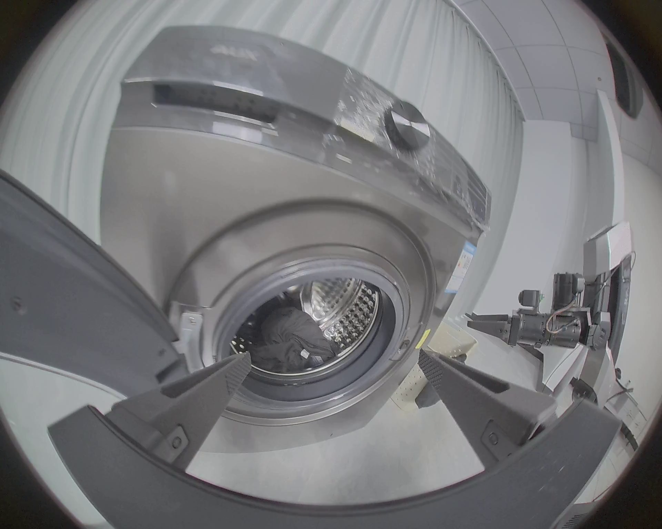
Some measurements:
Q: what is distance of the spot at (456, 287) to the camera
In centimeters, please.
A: 34.3 centimeters
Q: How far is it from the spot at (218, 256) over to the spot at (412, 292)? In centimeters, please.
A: 29.3 centimeters
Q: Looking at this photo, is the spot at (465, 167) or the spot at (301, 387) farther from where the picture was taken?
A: The spot at (301, 387)
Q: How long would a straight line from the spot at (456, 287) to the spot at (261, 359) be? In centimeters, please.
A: 46.3 centimeters
